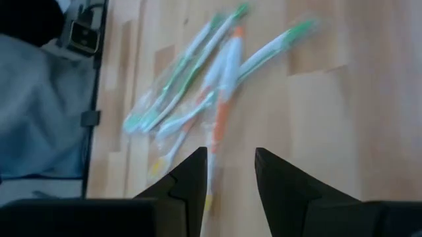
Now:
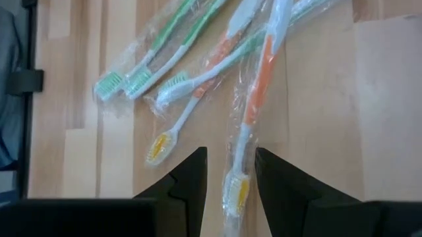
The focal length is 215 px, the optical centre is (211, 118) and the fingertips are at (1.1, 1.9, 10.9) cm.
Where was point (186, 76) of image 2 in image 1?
[177, 116]
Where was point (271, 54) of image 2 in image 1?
[225, 102]
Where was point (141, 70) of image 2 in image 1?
[152, 112]
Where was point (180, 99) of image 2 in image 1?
[173, 132]
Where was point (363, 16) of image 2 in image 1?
[295, 70]
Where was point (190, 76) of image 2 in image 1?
[180, 116]
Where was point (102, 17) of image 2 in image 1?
[134, 74]
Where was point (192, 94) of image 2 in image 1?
[181, 129]
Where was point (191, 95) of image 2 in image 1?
[181, 130]
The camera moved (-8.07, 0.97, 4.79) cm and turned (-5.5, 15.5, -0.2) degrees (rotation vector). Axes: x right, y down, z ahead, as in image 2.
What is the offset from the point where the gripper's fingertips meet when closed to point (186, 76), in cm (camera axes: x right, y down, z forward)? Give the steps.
Match in image 1: (177, 116)
Lens distortion: small
With the camera's turn undone = (177, 116) rotated by (5.5, -15.5, 0.2) degrees = (113, 94)
Parallax in x = 113 - 186 = -73 px
Pixels from centre = 113 - 211 = -98 px
Depth = (focal length * move right - pixels from centre * move ahead) / parallax = (215 * (-8.07) - (-98) * 4.79) / (-73) = (-1735.05 - (-469.42)) / (-73) = -1265.63 / (-73) = 17.3 cm
Right of the camera = (x - centre x) * depth / focal length = (186 - 211) * 17.3 / 215 = -2.0 cm
Down from the camera = (y - centre y) * depth / focal length = (76 - 118) * 17.3 / 215 = -3.4 cm
Offset = (right, down, depth) - fingertips = (-2.0, -3.4, 17.3) - (1.1, 1.9, 10.9) = (-3.1, -5.3, 6.4) cm
Between the fingers? no
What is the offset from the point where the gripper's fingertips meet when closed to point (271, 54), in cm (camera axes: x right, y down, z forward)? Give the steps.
Match in image 1: (225, 102)
Lens distortion: small
With the camera's turn undone = (225, 102) rotated by (5.5, -15.5, 0.2) degrees = (166, 80)
Parallax in x = 166 - 271 = -105 px
Pixels from centre = 166 - 211 = -45 px
Depth = (focal length * move right - pixels from centre * move ahead) / parallax = (215 * (-8.07) - (-45) * 4.79) / (-105) = (-1735.05 - (-215.55)) / (-105) = -1519.5 / (-105) = 14.5 cm
Right of the camera = (x - centre x) * depth / focal length = (271 - 211) * 14.5 / 215 = 4.0 cm
Down from the camera = (y - centre y) * depth / focal length = (54 - 118) * 14.5 / 215 = -4.3 cm
Offset = (right, down, depth) - fingertips = (4.0, -4.3, 14.5) - (1.1, 1.9, 10.9) = (2.9, -6.2, 3.6) cm
Between the fingers? no
